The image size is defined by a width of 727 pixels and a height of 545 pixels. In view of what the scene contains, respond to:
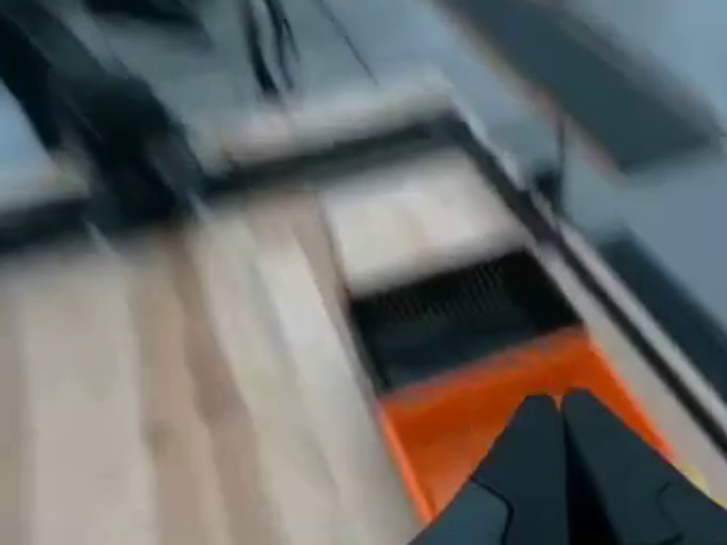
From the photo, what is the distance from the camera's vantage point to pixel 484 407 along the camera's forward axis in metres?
0.462

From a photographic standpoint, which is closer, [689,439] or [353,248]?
[689,439]

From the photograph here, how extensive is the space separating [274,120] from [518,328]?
1.570ft

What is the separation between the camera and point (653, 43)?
2.630 meters

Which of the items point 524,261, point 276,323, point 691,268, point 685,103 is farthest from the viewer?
point 685,103

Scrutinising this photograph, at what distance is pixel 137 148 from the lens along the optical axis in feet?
2.475

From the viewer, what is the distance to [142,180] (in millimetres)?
774

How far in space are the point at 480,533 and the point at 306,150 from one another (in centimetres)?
79.9

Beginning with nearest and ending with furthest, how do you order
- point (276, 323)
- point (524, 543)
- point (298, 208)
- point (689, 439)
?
point (524, 543)
point (689, 439)
point (276, 323)
point (298, 208)

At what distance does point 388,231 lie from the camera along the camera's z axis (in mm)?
728

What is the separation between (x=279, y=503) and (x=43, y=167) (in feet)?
1.857

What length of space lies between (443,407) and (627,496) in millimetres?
386

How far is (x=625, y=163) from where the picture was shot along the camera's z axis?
2.109 metres

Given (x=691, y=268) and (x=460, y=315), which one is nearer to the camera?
(x=460, y=315)

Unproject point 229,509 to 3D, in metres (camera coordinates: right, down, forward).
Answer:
(-0.098, 0.178, 0.529)

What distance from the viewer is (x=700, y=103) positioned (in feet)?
7.567

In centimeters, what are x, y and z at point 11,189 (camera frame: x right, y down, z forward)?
(-39.5, -9.3, 86.6)

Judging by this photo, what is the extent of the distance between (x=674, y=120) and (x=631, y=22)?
0.741 meters

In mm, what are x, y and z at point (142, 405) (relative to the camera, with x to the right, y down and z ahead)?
(-183, 113, 613)

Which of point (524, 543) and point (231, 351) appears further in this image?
point (231, 351)

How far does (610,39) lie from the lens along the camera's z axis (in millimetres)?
2685

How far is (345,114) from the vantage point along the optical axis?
88.6 centimetres

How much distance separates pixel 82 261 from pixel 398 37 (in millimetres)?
2379
